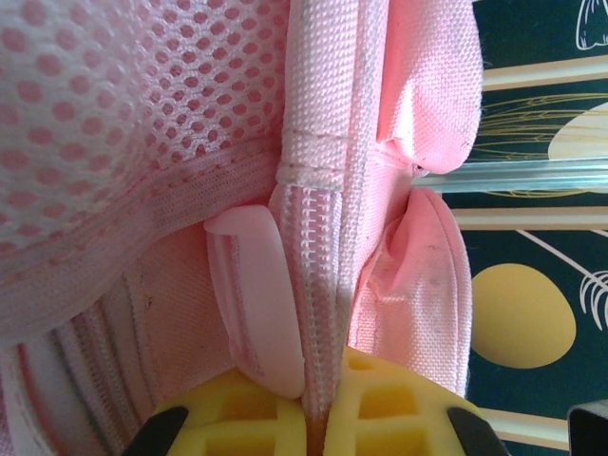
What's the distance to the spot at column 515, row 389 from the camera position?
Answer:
24.0 inches
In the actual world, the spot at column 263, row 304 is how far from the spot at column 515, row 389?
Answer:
27.3 inches
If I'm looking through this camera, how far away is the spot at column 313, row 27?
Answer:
2.5 inches
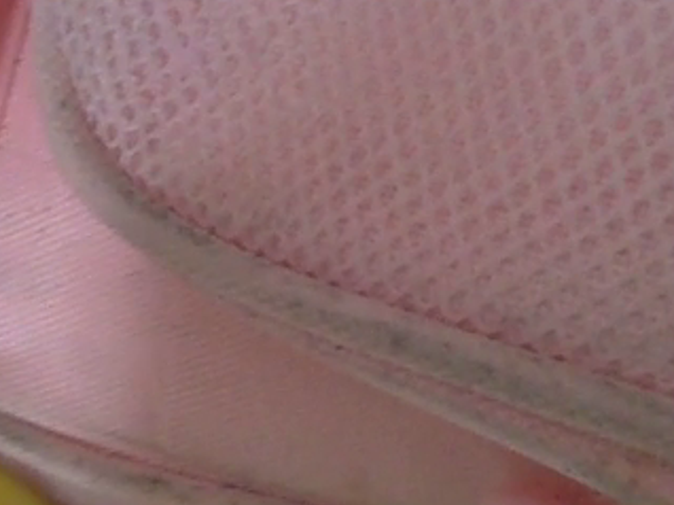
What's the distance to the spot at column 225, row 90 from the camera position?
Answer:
3.1 inches
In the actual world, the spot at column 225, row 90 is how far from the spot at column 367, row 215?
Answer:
0.7 inches
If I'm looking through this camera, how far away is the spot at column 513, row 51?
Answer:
2.8 inches
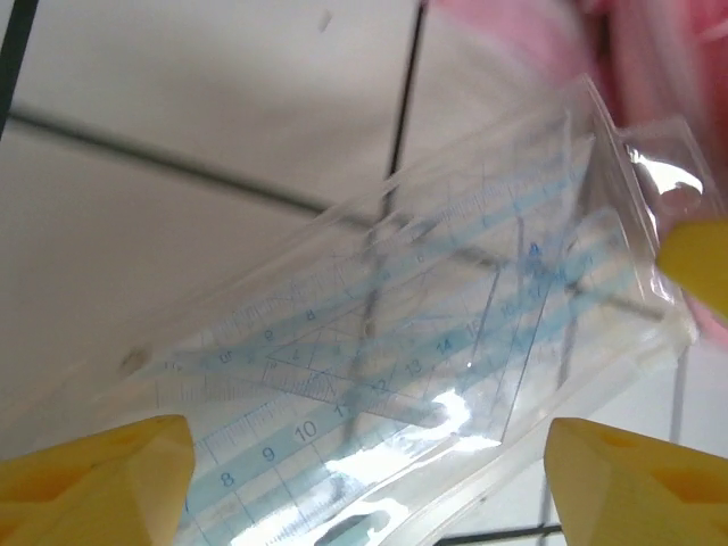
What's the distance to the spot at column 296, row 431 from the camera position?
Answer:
5.0 inches
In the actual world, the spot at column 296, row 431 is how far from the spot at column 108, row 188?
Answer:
3.1 inches
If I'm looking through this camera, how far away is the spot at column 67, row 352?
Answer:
3.9 inches
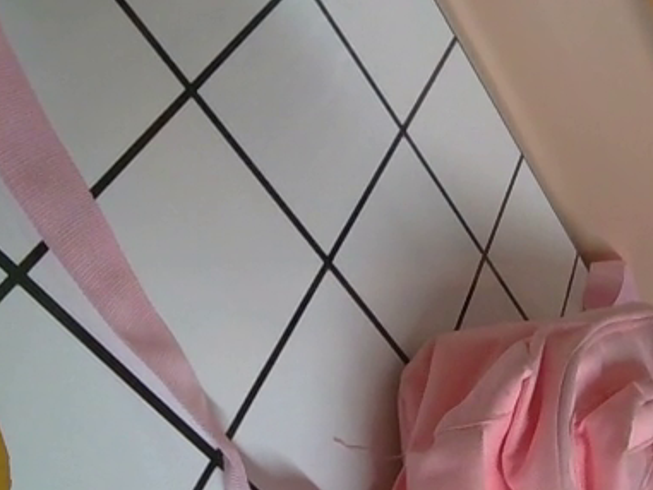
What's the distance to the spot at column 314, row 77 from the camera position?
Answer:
12.7 inches
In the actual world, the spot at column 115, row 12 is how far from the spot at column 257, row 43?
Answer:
2.8 inches
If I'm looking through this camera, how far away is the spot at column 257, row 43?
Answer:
11.7 inches
